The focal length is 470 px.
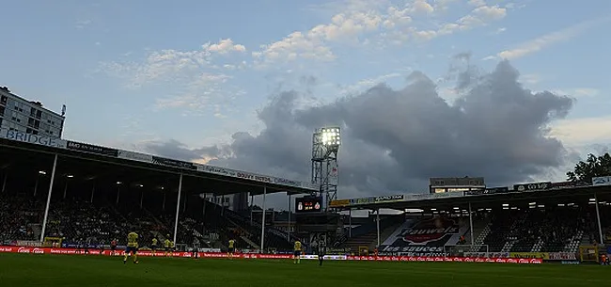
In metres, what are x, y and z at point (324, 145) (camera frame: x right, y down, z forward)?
(3.07, 0.30, 74.69)

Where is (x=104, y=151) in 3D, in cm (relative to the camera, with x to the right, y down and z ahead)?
(-1994, 75, 4659)

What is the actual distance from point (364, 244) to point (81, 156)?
4144 centimetres

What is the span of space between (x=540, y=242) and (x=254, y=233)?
38.5 meters

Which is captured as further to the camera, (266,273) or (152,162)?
(152,162)

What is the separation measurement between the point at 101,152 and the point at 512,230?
5063 cm

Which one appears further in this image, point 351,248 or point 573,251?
point 351,248

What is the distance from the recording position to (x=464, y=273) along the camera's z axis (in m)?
23.1

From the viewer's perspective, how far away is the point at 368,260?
5056 centimetres

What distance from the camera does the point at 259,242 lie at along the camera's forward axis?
67938 millimetres

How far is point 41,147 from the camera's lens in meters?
45.2

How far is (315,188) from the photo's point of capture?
217 feet

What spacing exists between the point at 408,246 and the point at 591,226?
2247 centimetres

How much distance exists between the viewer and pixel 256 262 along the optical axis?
3394 cm

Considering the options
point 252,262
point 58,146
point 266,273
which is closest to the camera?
point 266,273

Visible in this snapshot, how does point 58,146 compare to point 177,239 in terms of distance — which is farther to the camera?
point 177,239

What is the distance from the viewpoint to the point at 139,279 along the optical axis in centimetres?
1375

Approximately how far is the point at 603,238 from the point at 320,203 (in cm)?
3517

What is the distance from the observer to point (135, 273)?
16.6 meters

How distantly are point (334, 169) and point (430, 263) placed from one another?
35930 millimetres

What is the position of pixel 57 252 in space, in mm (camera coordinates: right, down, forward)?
(-21129, 9302, 40000)

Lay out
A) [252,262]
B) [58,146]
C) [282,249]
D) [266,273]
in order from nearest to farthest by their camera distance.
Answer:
1. [266,273]
2. [252,262]
3. [58,146]
4. [282,249]

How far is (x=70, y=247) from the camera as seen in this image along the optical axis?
4319 centimetres
